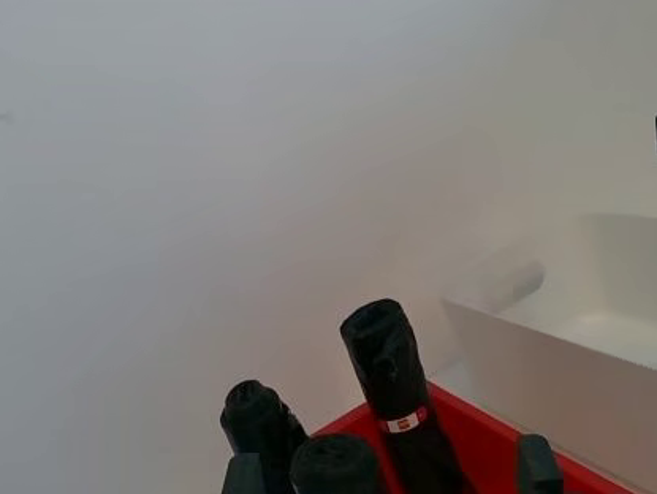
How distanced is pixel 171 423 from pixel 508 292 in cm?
32.3

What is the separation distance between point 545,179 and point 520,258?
114 millimetres

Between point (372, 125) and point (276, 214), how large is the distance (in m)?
0.118

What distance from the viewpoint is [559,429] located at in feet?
1.483

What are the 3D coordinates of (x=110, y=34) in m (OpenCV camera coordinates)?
(-0.155, -0.151, 0.455)

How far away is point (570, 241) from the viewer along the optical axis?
1.981ft

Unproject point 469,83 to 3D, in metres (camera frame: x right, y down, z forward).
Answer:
(0.134, -0.155, 0.589)

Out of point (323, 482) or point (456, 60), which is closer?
point (323, 482)

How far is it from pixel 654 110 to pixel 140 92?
56.8 centimetres

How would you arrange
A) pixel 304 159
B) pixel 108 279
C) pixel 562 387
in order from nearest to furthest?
1. pixel 562 387
2. pixel 108 279
3. pixel 304 159

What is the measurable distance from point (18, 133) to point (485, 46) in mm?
408

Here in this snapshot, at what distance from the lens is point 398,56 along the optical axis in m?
0.553

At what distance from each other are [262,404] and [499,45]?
16.69 inches

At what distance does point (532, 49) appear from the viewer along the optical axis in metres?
0.615

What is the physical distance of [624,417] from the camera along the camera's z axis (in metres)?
0.386

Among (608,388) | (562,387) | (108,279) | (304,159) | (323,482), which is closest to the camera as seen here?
(323,482)

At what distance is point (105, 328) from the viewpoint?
48.4 cm

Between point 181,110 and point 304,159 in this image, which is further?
point 304,159

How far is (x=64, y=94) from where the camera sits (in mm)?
449

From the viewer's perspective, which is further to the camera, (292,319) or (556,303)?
(556,303)

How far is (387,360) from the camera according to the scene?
387 millimetres

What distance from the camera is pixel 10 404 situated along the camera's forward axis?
0.463 metres

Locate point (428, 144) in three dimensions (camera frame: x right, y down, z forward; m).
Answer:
(0.094, -0.095, 0.582)
